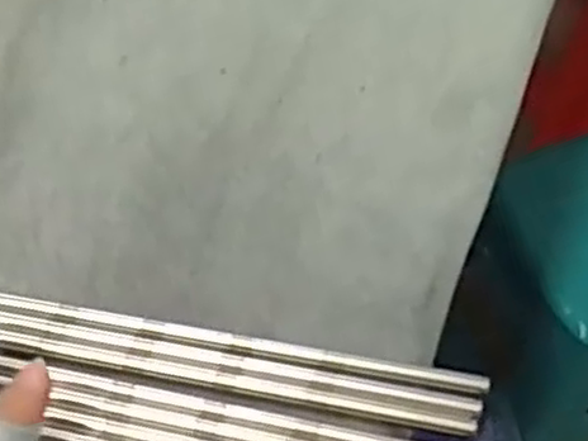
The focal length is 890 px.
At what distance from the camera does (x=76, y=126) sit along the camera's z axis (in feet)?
1.31

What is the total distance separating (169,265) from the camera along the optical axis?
0.36m

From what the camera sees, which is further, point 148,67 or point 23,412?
point 148,67

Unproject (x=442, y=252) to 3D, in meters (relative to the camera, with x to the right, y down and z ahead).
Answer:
(0.059, 0.014, 0.370)

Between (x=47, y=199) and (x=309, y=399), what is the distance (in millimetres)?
145

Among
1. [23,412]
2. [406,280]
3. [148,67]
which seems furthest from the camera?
[148,67]

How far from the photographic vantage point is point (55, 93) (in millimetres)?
411

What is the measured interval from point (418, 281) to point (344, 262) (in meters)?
0.03

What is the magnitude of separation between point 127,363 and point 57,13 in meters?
0.20

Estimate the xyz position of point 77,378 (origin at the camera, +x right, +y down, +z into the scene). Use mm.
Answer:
(-81, 58, 320)

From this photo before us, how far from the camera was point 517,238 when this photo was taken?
3.008 feet

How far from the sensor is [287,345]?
33.6 centimetres

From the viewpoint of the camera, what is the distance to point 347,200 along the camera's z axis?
1.273 feet

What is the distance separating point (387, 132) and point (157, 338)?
145 millimetres

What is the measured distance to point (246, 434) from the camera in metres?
0.31

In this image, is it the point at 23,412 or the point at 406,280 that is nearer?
the point at 23,412

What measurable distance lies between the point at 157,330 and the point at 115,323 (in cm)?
1.7

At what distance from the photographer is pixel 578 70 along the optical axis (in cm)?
124.6

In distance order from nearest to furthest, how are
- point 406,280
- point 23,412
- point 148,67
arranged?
point 23,412 → point 406,280 → point 148,67

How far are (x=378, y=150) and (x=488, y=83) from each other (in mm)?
63

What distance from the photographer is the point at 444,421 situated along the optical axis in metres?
0.32

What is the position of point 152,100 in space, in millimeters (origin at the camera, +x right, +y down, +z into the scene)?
(-66, -54, 413)
